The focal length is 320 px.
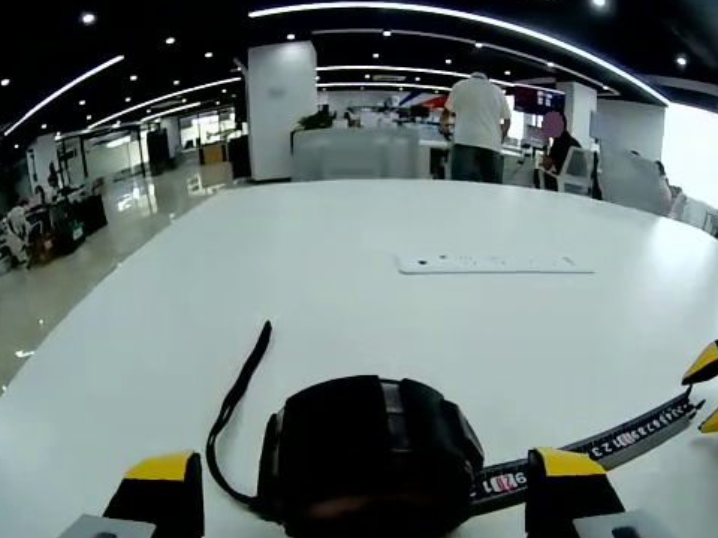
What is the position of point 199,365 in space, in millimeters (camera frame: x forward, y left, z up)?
(225, 130, -75)

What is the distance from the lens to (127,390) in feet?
0.634

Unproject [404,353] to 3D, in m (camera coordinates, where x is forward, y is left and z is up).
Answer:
(0.236, -0.035, -0.065)

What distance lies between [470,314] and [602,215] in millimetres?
698

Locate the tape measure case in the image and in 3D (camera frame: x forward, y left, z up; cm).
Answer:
[367, 465], at (7.9, -0.2, -5.7)

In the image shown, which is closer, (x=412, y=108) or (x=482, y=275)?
(x=482, y=275)

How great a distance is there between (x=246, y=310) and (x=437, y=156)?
3.361 m

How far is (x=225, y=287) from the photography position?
337 mm

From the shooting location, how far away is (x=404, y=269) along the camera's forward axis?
36.4cm

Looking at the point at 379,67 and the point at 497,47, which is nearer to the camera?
the point at 497,47

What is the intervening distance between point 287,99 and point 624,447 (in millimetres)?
5759

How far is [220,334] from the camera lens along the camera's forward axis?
0.862 feet

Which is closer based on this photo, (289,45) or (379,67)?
(289,45)

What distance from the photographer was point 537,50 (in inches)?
151.42

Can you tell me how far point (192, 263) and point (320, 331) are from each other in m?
0.253

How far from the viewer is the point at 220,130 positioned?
208.80 inches

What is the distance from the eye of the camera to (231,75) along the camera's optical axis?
16.182 feet

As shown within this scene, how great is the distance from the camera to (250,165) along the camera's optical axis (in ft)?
16.849
